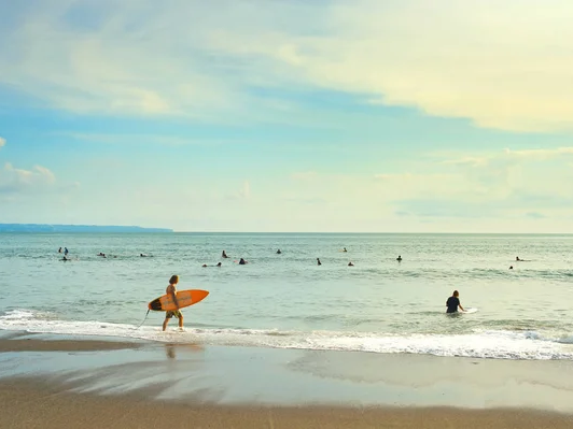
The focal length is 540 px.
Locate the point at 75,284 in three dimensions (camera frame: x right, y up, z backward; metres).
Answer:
(-13.51, -4.50, -34.80)

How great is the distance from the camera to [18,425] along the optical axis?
861 cm

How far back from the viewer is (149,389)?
10.5 meters

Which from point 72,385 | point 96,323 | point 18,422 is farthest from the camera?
point 96,323

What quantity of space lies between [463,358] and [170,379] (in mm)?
7166

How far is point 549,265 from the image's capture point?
65.1m

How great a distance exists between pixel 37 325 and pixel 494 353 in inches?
582

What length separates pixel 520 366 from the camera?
12.8 metres

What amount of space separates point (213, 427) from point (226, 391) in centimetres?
178

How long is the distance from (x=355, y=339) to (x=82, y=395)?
8676mm

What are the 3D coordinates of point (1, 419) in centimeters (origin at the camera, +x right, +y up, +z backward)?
(-465, -336, -884)

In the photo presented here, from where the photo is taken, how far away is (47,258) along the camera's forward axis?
69.1 meters

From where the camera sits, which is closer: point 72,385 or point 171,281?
point 72,385

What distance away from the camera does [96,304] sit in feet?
82.6

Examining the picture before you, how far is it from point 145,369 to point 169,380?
4.01 ft

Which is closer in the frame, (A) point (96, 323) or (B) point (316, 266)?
(A) point (96, 323)

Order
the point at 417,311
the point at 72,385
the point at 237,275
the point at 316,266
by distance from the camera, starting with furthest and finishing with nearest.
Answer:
the point at 316,266
the point at 237,275
the point at 417,311
the point at 72,385

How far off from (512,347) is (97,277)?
32569 millimetres

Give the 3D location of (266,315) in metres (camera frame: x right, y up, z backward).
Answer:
(-0.82, -4.19, -22.46)

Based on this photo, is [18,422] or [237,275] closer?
[18,422]

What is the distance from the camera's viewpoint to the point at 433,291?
33.4m

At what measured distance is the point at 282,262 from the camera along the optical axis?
213ft

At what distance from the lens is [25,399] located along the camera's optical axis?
389 inches
